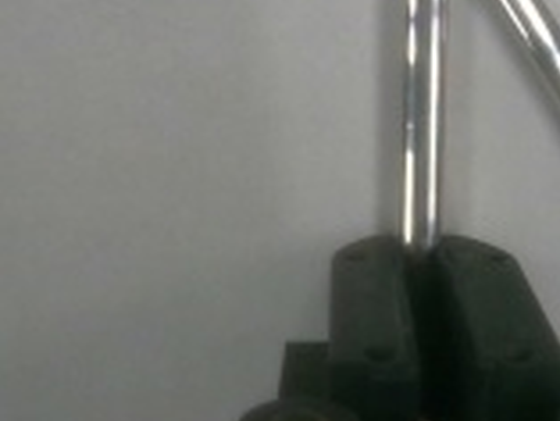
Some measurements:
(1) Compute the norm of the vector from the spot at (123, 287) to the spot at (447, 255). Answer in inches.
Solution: ~1.8 in
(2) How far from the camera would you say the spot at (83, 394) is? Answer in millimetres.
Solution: ~112 mm
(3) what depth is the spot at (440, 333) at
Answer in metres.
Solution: ~0.088 m
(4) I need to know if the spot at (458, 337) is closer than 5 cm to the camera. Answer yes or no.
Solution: No
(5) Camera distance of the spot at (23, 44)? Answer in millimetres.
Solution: ~106 mm
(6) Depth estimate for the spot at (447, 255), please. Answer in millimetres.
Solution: ~92 mm
